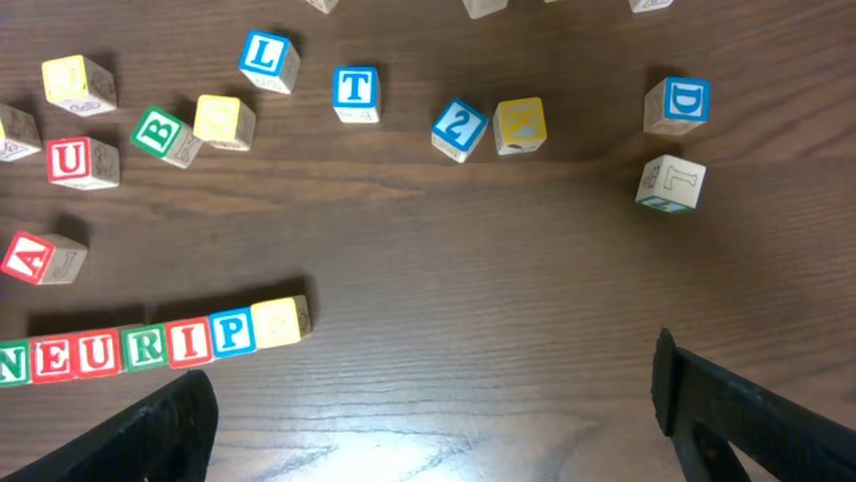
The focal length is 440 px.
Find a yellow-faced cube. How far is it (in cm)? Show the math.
Location: (224, 126)
Endpoints: (221, 148), (228, 96)
Span in pixels = √((228 - 221)² + (148 - 96)²) = 52 px
Physical span ≈ 3.7 cm
Depth = focal length × physical span / span in pixels = 440 × 3.7 / 52 = 31.3 cm
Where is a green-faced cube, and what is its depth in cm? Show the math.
Location: (165, 138)
Endpoints: (156, 157), (178, 119)
Span in pixels = √((178 - 156)² + (157 - 119)²) = 44 px
Physical span ≈ 3.1 cm
Depth = focal length × physical span / span in pixels = 440 × 3.1 / 44 = 31.0 cm
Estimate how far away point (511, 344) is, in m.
0.319
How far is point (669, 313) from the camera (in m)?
0.320
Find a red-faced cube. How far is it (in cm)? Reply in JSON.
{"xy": [82, 158], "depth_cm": 30.1}
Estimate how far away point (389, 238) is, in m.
0.326
